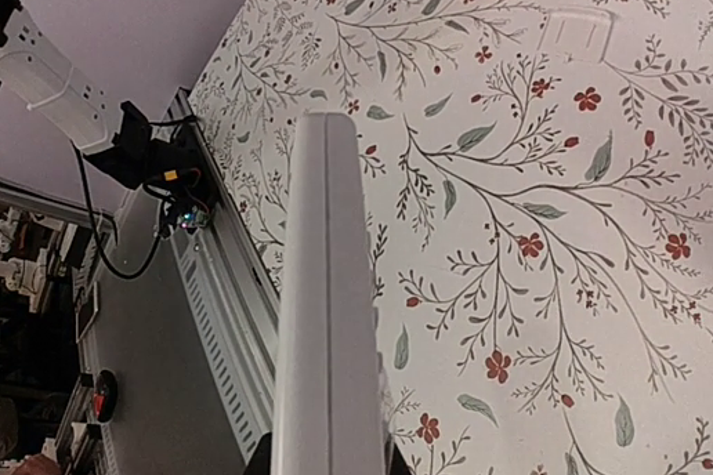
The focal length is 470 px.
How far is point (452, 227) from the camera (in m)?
0.304
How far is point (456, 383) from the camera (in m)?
0.269
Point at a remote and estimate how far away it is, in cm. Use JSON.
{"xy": [325, 336], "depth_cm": 7.3}
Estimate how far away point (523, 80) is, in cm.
28.8
